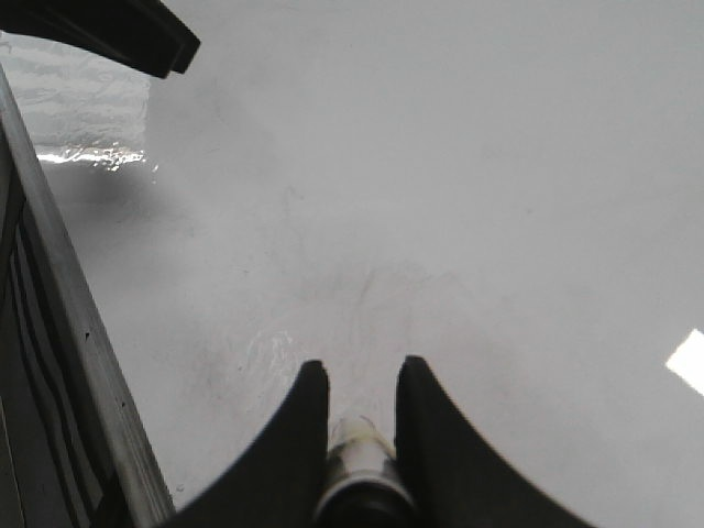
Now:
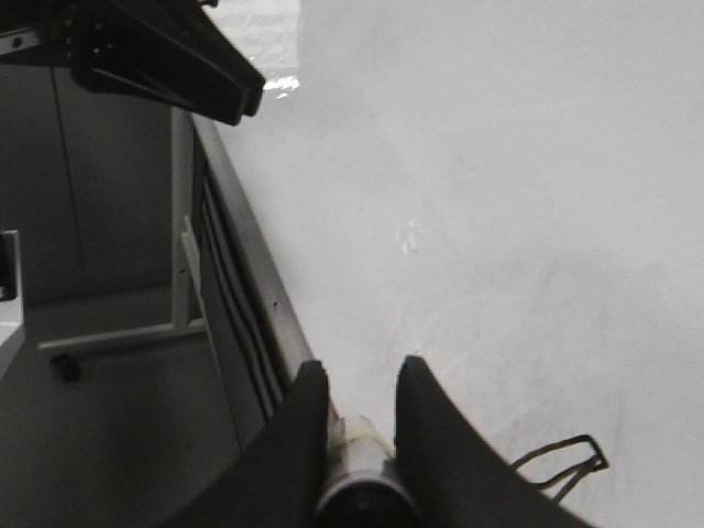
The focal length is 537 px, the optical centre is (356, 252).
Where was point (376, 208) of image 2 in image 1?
[207, 235]
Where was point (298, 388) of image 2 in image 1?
on the gripper
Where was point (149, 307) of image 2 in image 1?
out of view
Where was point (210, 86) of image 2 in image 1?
moved
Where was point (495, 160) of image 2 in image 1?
[321, 191]
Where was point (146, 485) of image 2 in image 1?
out of view
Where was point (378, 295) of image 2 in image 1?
[204, 316]
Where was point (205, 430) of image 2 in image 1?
out of view
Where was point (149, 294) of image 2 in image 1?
out of view
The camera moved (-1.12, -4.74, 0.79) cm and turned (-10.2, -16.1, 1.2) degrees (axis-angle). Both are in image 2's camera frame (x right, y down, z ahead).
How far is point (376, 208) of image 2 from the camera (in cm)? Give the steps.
In image 1: (207, 235)
Lens distortion: small
Without the rotation = (207, 235) rotated by (10.2, 16.1, -1.2) degrees = (359, 141)
Parallax in y = 141 - 208 = -67 px
Pixels from centre = 141 - 252 = -111 px
Depth = (focal length * move down - pixels from centre * move ahead) / parallax = (537 * (-4.74) - (-111) * 0.79) / (-67) = (-2545.38 - (-87.69)) / (-67) = -2457.69 / (-67) = 36.7 cm
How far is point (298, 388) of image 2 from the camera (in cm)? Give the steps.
In image 1: it moves with the camera, so can't triangulate
Depth ~ 9.6 cm
